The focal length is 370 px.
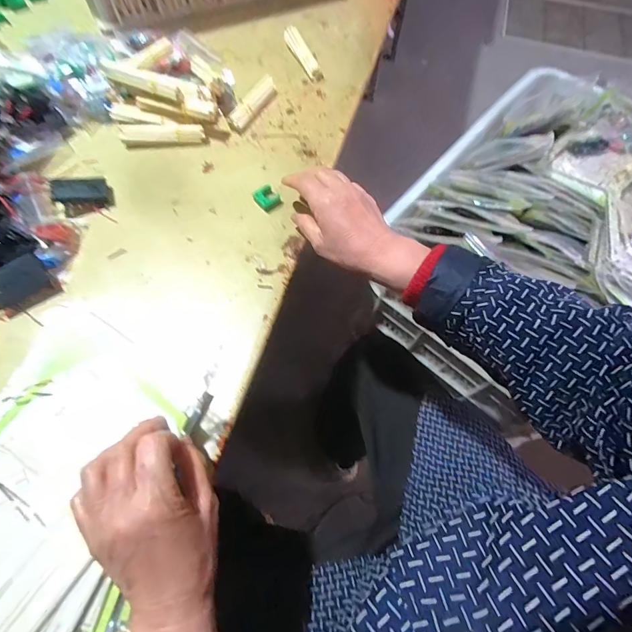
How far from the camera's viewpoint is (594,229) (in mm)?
571

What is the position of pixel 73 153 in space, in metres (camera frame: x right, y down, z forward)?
(-0.311, -0.207, 0.477)

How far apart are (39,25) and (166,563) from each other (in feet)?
2.68

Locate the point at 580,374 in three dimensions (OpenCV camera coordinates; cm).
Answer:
(20.9, 4.7, 29.9)

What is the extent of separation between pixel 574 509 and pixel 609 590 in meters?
0.04

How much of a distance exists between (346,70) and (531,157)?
1.137 ft

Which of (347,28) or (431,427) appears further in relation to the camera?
(347,28)

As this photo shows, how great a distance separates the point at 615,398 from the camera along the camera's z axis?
0.29 metres

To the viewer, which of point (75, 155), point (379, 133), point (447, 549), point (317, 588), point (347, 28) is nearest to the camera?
point (447, 549)

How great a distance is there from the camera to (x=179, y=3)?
591 mm

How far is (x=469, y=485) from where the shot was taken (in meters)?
0.46

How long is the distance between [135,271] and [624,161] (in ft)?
2.51

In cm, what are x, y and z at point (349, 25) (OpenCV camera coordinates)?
(5.3, -46.8, 61.4)

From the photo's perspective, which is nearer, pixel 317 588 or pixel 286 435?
pixel 317 588

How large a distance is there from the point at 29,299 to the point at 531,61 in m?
1.97

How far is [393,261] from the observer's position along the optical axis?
0.35 metres

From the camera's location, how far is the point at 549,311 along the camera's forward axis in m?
0.31

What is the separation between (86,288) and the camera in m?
0.39

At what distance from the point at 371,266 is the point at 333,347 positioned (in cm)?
55.6

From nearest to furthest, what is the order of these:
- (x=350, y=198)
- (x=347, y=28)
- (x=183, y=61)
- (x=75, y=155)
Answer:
1. (x=350, y=198)
2. (x=75, y=155)
3. (x=183, y=61)
4. (x=347, y=28)

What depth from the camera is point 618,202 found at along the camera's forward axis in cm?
58.9

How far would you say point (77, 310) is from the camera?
370 mm

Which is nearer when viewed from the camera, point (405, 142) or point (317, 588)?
point (317, 588)
